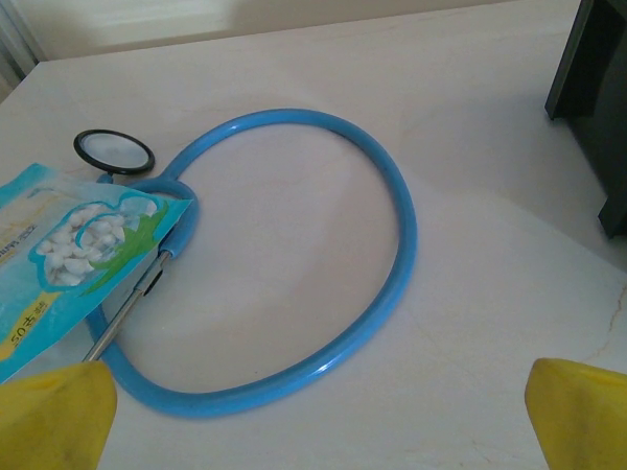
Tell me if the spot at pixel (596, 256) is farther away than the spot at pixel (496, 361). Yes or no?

yes

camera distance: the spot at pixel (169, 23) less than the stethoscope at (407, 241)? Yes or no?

no

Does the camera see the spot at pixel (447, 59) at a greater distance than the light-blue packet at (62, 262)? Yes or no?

yes

